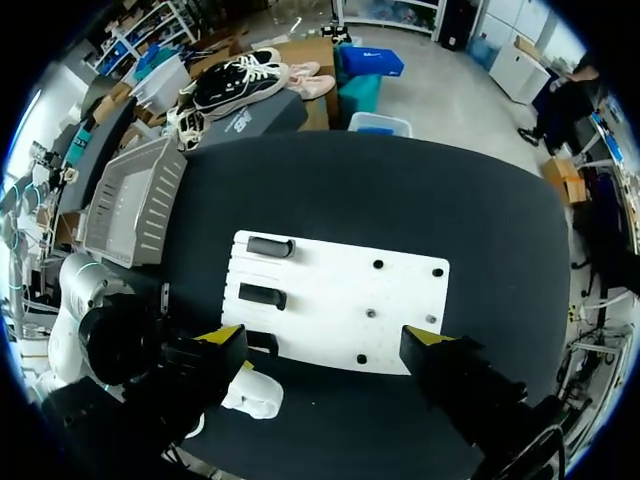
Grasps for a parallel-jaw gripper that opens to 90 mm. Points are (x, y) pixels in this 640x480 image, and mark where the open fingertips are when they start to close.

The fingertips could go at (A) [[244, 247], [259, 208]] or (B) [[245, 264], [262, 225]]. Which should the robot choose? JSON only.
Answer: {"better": "B", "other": "slips"}

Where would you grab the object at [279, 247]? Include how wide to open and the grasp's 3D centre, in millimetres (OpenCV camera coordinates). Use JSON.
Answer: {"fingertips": [[272, 265], [278, 233]], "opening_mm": 42, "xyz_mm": [-63, -2, 266]}

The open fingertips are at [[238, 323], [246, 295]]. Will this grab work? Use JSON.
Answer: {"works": false, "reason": "finger_hits_object"}

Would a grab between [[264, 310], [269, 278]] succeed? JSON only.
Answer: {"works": true}

